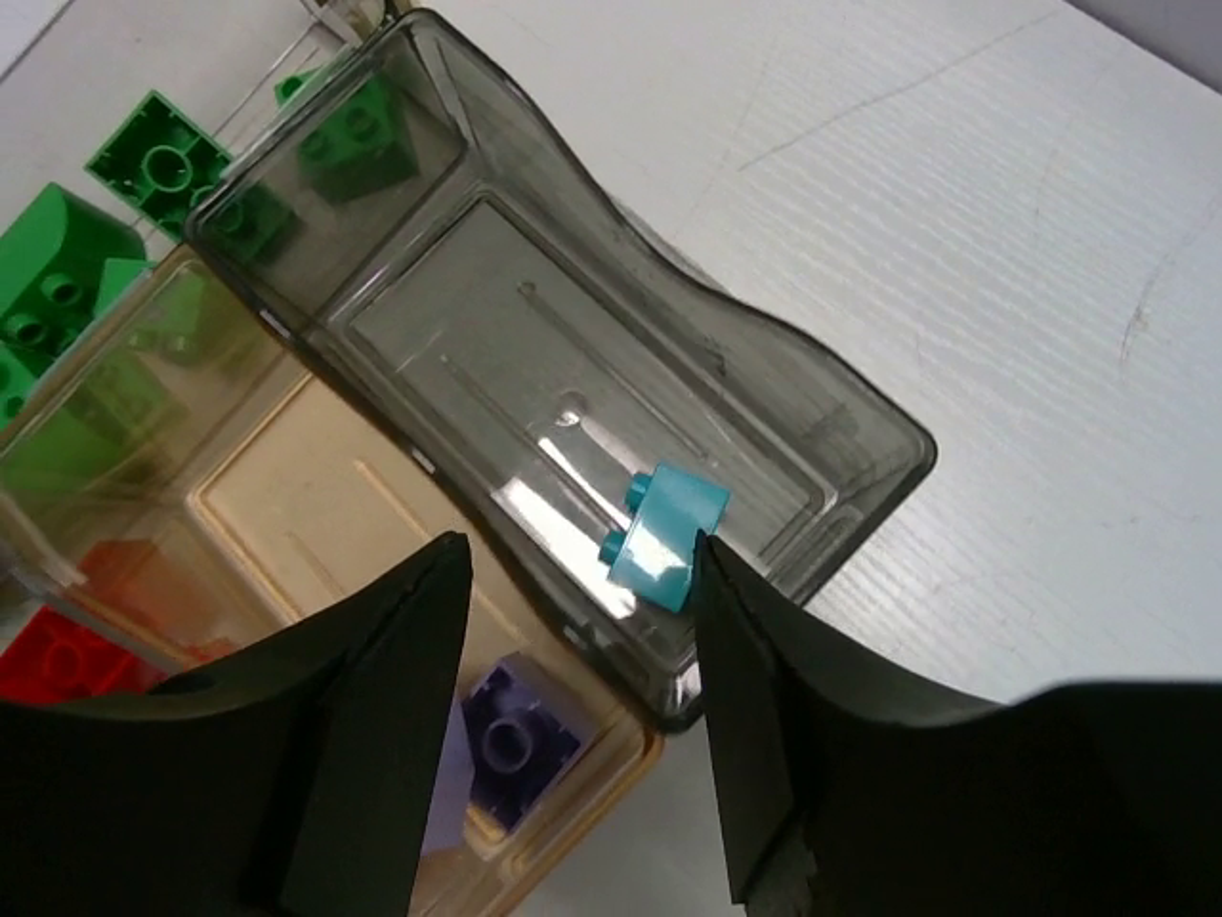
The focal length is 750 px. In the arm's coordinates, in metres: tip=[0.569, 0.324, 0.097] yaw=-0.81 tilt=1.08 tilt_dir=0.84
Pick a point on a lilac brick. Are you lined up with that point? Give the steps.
Lilac brick: at (527, 730)
Where the gripper would land, going straight down: (603, 563)
Gap right in the picture ≈ -0.020 m
Gap up in the picture ≈ -0.042 m
Picture right, in the arm's axes = (cos(yaw), sin(yaw)) = (cos(-0.81), sin(-0.81)) = (0.689, -0.724)
Picture up, in the arm's axes = (-sin(yaw), cos(yaw)) = (0.724, 0.689)
Move = gap right × picture right + gap up × picture up = -0.020 × (0.689, -0.724) + (-0.042) × (0.724, 0.689) = (-0.044, -0.014) m
Goal = tip + move = (0.569, 0.324) + (-0.044, -0.014) = (0.525, 0.310) m
Length of the move = √((-0.044)² + (-0.014)²) = 0.046 m
Lined up (within 0.02 m)? 0.046 ≥ 0.02, so no
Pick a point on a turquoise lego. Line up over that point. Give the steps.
Turquoise lego: at (673, 505)
Where the gripper would land, going straight down: (603, 563)
Gap right in the picture ≈ 0.017 m
Gap up in the picture ≈ 0.015 m
Picture right, in the arm's axes = (cos(yaw), sin(yaw)) = (cos(-0.81), sin(-0.81)) = (0.689, -0.724)
Picture up, in the arm's axes = (-sin(yaw), cos(yaw)) = (0.724, 0.689)
Move = gap right × picture right + gap up × picture up = 0.017 × (0.689, -0.724) + 0.015 × (0.724, 0.689) = (0.023, -0.002) m
Goal = tip + move = (0.569, 0.324) + (0.023, -0.002) = (0.592, 0.322) m
Length of the move = √(0.023² + (-0.002)²) = 0.023 m
Already lined up (within 0.02 m)? 0.023 ≥ 0.02, so no
